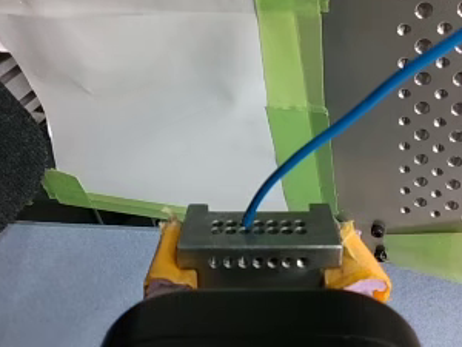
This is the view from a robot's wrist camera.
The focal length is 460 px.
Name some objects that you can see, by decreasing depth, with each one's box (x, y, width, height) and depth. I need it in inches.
1. green tape: [43, 170, 143, 49]; 20.3 in
2. black screw: [374, 245, 14, 17]; 14.8 in
3. black screw: [371, 222, 14, 16]; 14.2 in

